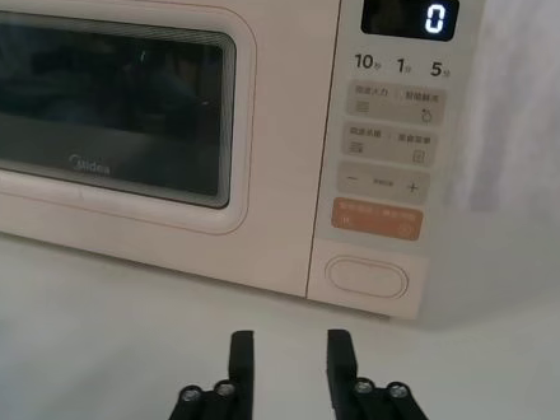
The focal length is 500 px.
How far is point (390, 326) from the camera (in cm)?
36.7
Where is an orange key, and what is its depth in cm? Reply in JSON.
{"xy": [376, 219], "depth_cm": 33.1}
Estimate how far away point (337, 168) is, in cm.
32.6
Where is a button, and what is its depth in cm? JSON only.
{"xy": [365, 278], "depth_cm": 34.9}
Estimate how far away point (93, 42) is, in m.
0.34
